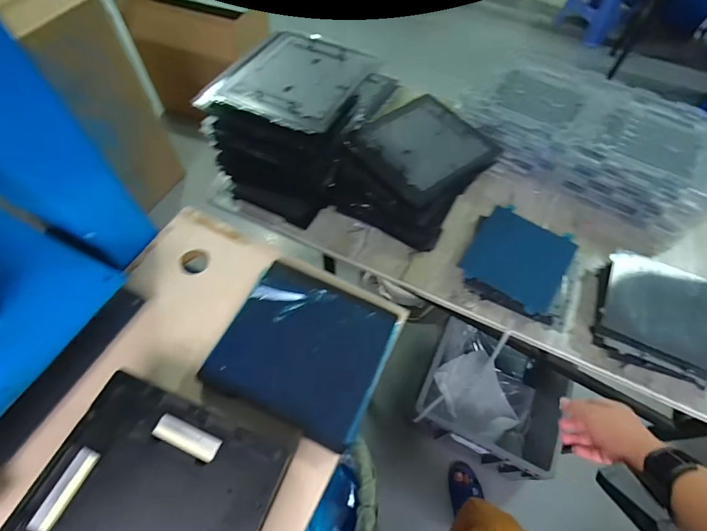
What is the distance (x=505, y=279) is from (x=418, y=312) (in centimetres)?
85.2

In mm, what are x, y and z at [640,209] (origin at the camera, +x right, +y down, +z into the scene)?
(619, -122, 818)

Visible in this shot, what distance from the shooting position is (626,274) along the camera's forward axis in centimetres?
76.2

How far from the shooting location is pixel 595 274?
0.831m

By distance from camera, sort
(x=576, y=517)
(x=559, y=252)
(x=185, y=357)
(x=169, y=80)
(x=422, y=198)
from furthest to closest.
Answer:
(x=169, y=80) → (x=576, y=517) → (x=559, y=252) → (x=422, y=198) → (x=185, y=357)

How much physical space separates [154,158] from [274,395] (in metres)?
1.773

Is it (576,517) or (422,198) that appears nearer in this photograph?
(422,198)

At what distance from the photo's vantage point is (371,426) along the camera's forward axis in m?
1.371

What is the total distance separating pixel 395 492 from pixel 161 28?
2.401m

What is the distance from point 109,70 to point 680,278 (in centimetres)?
204.2

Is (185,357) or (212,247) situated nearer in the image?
(185,357)

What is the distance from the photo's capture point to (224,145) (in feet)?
2.694

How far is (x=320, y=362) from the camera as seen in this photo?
0.639 metres

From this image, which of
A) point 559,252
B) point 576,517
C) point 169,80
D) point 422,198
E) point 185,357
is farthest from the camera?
point 169,80

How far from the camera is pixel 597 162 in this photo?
0.825 meters

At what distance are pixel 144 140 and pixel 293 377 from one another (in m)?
1.733

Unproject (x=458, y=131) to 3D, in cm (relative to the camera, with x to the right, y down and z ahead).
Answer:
(23.7, -30.3, 85.8)

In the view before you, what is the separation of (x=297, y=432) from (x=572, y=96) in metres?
0.939

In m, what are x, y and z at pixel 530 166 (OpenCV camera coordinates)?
(0.418, -0.234, 0.897)

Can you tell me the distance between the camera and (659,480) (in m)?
0.428

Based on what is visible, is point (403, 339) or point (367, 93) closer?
point (367, 93)

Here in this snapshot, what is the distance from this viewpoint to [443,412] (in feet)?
4.257

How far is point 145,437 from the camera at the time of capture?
0.528m
